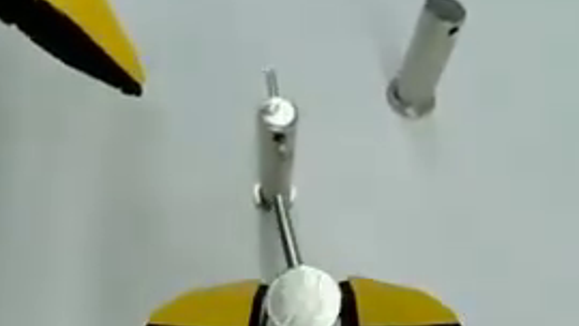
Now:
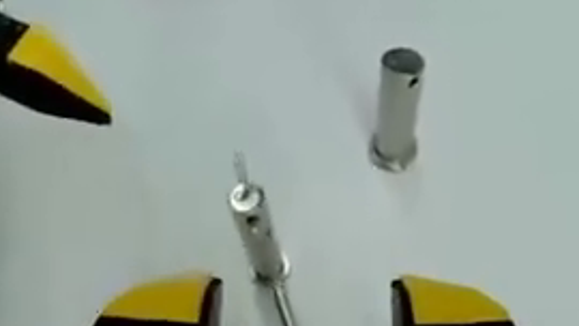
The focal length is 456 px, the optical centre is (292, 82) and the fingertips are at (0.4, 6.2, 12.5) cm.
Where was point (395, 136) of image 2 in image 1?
[418, 83]
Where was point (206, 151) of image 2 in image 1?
[224, 65]
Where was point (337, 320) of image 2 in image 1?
[338, 256]
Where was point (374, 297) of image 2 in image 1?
[374, 239]
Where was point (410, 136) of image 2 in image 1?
[432, 87]
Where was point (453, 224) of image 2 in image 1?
[461, 180]
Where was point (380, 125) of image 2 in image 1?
[405, 70]
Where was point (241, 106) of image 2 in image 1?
[264, 27]
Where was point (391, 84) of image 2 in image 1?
[430, 29]
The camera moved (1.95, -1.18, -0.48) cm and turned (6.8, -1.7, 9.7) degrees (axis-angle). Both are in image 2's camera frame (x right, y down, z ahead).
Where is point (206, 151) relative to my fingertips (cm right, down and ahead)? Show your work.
Same point in image 1: (224, 65)
Lens distortion: small
With the camera's turn undone = (224, 65) rotated by (-6.8, 1.7, -9.7) degrees = (240, 129)
Disparity in x = 240 - 206 = 34 px
Pixels from centre = 240 - 292 = -52 px
Depth = (focal length * move right - pixels from centre * move ahead) / disparity = (456 * 1.95 - (-52) * (-0.48)) / 34 = (889.2 - 24.96) / 34 = 864.24 / 34 = 25.4 cm
Right of the camera = (x - centre x) * depth / focal length = (206 - 292) * 25.4 / 456 = -4.8 cm
Down from the camera = (y - centre y) * depth / focal length = (151 - 82) * 25.4 / 456 = 3.8 cm
From the fingertips = (right, down, depth) - fingertips = (-4.8, 3.8, 25.4) - (0.4, 6.2, 12.5) = (-5.2, -2.4, 12.9) cm
If I closed now, would that point be between the fingertips? no
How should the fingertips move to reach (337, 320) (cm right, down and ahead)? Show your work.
Same point in image 1: (338, 256)
Lens distortion: noticeable, but triangulation still works here
With the camera's turn undone = (338, 256) rotated by (-6.8, 1.7, -9.7) degrees = (390, 310)
Disparity in x = 390 - 337 = 53 px
Pixels from centre = 390 - 292 = 98 px
Depth = (focal length * move right - pixels from centre * move ahead) / disparity = (456 * 1.95 - 98 * (-0.48)) / 53 = (889.2 - (-47.04)) / 53 = 936.24 / 53 = 17.7 cm
Right of the camera ≈ 2.0 cm
Down from the camera ≈ 10.3 cm
From the fingertips = (right, down, depth) - fingertips = (2.0, 10.3, 17.7) - (0.4, 6.2, 12.5) = (1.6, 4.1, 5.2) cm
If I closed now, would that point be between the fingertips? no
